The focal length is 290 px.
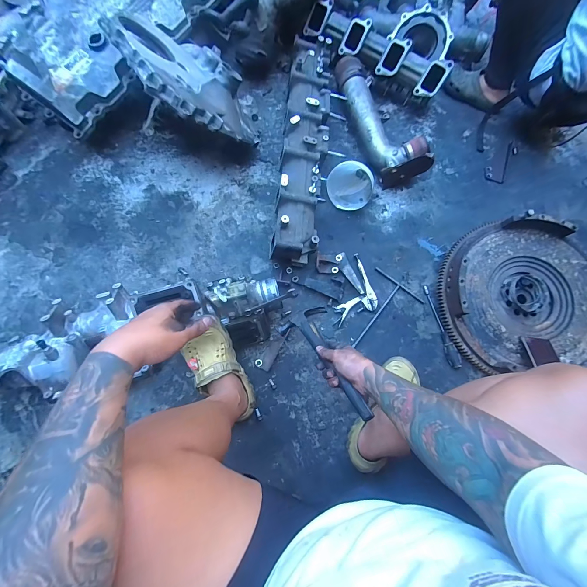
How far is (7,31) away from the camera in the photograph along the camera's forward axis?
0.99 metres

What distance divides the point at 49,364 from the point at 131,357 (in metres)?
0.58

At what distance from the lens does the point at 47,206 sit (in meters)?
0.94

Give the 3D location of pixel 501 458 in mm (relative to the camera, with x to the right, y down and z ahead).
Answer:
(232, 183, 322)

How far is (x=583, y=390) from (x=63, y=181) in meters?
1.38

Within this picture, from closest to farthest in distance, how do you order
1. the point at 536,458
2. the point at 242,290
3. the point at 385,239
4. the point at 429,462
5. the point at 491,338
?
the point at 536,458 < the point at 429,462 < the point at 242,290 < the point at 491,338 < the point at 385,239

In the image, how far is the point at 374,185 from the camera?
3.216 feet

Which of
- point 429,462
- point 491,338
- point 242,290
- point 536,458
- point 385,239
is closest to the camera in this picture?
point 536,458

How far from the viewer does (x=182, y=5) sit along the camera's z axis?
89.0 centimetres

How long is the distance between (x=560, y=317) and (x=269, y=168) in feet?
3.23

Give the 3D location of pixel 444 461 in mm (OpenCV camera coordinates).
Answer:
(191, 213, 367)

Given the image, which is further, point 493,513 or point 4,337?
point 4,337

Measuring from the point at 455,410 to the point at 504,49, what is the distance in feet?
3.76

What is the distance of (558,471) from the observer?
276 millimetres

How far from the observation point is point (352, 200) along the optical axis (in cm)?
96.7

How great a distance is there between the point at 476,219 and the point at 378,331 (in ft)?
1.67

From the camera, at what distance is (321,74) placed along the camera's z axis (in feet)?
3.19

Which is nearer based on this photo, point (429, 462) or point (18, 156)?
point (429, 462)

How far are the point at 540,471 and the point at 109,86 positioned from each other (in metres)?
1.25

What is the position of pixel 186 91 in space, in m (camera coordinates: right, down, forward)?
(-0.266, -0.507, 0.729)

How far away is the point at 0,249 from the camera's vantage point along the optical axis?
0.89 meters

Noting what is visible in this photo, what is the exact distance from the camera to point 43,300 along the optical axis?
0.85 m

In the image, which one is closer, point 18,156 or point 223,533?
point 223,533
